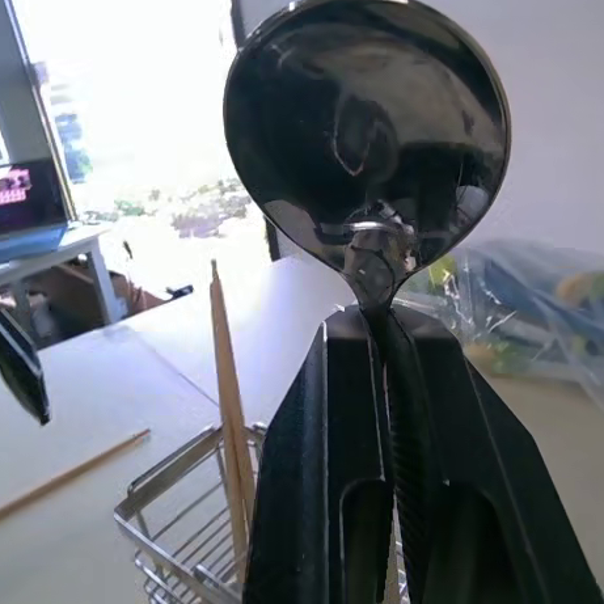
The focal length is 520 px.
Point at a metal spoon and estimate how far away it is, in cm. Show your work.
Pixel: (368, 113)
Edges: (264, 22), (470, 229)
Span in pixels = sqrt((470 - 264)^2 + (229 - 22)^2) = 292 px
Physical span ≈ 5.7 cm
Depth = focal length * physical span / span in pixels = 520 * 5.7 / 292 = 10.2 cm
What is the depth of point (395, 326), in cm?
8.6
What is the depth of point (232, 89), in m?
0.102
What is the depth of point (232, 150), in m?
0.106
